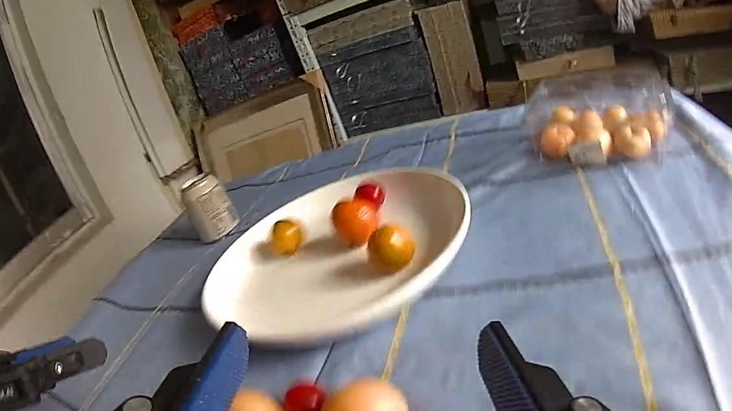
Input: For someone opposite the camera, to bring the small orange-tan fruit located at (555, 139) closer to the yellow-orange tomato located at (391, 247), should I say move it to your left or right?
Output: Right.
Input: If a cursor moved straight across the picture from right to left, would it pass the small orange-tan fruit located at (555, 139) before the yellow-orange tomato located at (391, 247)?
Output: Yes.
